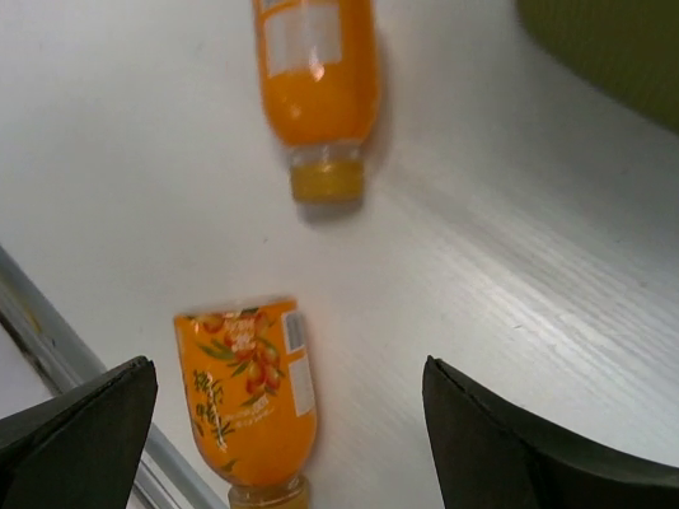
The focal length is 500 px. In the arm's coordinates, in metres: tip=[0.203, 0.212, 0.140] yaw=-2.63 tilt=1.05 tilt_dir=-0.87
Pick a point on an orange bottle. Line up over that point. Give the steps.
Orange bottle: pixel (318, 66)
Going straight down, the gripper lands at: (372, 373)
Gap right in the picture ≈ -0.010 m
Gap up in the picture ≈ 0.141 m
Picture right, in the arm's axes = (cos(yaw), sin(yaw)) = (cos(-2.63), sin(-2.63)) = (-0.872, -0.490)
Picture up, in the arm's axes = (-sin(yaw), cos(yaw)) = (0.490, -0.872)
Move = gap right * picture right + gap up * picture up = -0.010 * (-0.872, -0.490) + 0.141 * (0.490, -0.872) = (0.078, -0.118) m
New position = tip + move = (0.203, 0.212) + (0.078, -0.118) = (0.281, 0.094) m
Distance to move = sqrt(0.078^2 + (-0.118)^2) = 0.141 m
Lined up before the move (within 0.02 m)? 0.141 >= 0.02, so no
